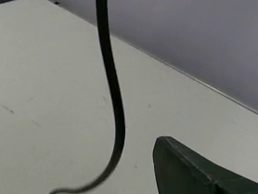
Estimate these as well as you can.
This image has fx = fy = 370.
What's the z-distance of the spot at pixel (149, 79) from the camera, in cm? around 53.8 centimeters
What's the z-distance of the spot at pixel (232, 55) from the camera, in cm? around 61.2 centimeters
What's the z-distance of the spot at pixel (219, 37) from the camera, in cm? around 61.1 centimeters
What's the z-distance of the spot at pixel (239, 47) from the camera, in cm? around 60.4 centimeters
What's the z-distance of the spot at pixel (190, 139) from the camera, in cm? around 45.5 centimeters
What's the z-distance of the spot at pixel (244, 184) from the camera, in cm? around 9.7 centimeters
